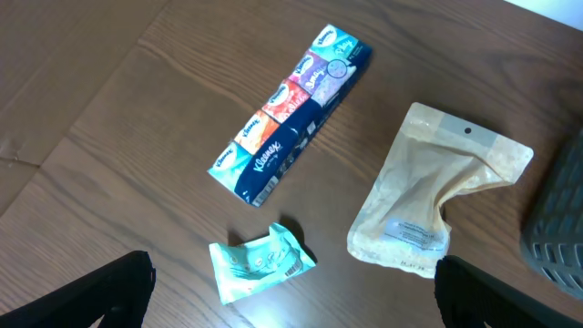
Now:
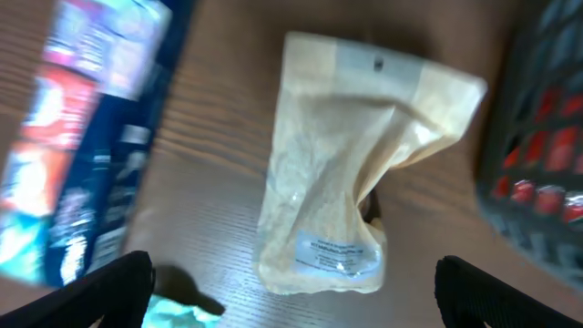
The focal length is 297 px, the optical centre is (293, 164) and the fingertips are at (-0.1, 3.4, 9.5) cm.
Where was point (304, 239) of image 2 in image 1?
[394, 221]
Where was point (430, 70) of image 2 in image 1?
[501, 139]
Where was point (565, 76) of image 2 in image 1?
out of view
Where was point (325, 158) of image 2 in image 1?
[419, 176]
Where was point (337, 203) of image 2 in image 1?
[424, 202]
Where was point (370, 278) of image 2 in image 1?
[435, 257]
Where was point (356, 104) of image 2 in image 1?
[447, 150]
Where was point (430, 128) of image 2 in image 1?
[495, 173]
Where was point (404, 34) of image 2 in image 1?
[487, 122]
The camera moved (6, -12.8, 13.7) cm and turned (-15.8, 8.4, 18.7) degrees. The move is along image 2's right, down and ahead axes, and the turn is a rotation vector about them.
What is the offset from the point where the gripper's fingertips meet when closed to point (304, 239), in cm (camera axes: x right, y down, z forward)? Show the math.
Same point in image 1: (394, 221)
Lens distortion: small
With the camera's turn undone = (394, 221) rotated by (15.8, -8.4, -18.7) degrees = (347, 112)
Disparity in y = 112 - 239 = -127 px
Pixels from centre = 112 - 164 = -52 px
Depth = (focal length * move down - pixels from centre * move ahead) / disparity = (297 * (-12.8) - (-52) * 13.7) / (-127) = (-3801.6 - (-712.4)) / (-127) = -3089.2 / (-127) = 24.3 cm
Right of the camera = (x - centre x) * depth / focal length = (304 - 293) * 24.3 / 297 = 0.9 cm
Down from the camera = (y - centre y) * depth / focal length = (239 - 164) * 24.3 / 297 = 6.1 cm
From the fingertips = (right, down, depth) - fingertips = (0.9, 6.1, 24.3) - (-0.1, 3.4, 9.5) = (1.0, 2.7, 14.8) cm
Between the fingers? no
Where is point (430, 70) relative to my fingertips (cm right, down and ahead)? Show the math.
Same point in image 1: (501, 139)
Lens distortion: small
With the camera's turn undone = (501, 139) rotated by (15.8, -8.4, -18.7) degrees = (426, -1)
Disparity in y = -1 - 70 = -71 px
Pixels from centre = -1 - 164 = -165 px
Depth = (focal length * move down - pixels from centre * move ahead) / disparity = (297 * (-12.8) - (-165) * 13.7) / (-71) = (-3801.6 - (-2260.5)) / (-71) = -1541.1 / (-71) = 21.7 cm
Right of the camera = (x - centre x) * depth / focal length = (430 - 293) * 21.7 / 297 = 10.0 cm
Down from the camera = (y - centre y) * depth / focal length = (70 - 164) * 21.7 / 297 = -6.9 cm
From the fingertips = (right, down, depth) - fingertips = (10.0, -6.9, 21.7) - (-0.1, 3.4, 9.5) = (10.1, -10.3, 12.2) cm
Between the fingers? no
